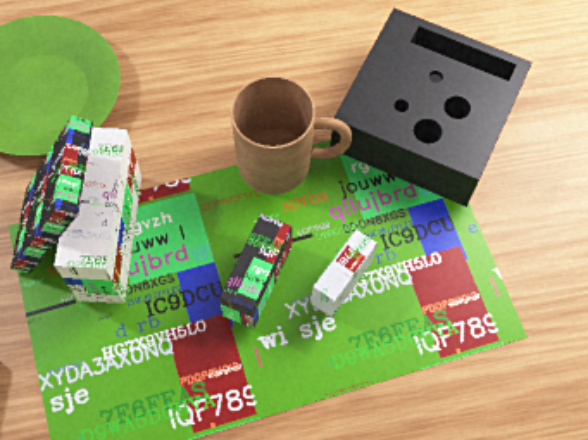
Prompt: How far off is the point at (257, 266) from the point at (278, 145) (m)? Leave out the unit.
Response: 0.149

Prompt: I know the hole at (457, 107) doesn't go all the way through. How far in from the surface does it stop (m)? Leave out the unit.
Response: 0.032

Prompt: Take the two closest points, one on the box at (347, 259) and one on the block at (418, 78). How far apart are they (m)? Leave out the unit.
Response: 0.087

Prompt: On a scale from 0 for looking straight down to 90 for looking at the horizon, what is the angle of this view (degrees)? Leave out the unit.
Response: 25

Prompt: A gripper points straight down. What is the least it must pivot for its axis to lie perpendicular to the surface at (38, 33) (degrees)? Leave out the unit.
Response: 30

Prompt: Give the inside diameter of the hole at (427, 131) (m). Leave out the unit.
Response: 0.026

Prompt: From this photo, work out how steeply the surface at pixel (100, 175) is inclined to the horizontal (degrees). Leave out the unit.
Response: 0

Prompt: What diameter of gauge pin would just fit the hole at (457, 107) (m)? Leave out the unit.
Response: 0.025

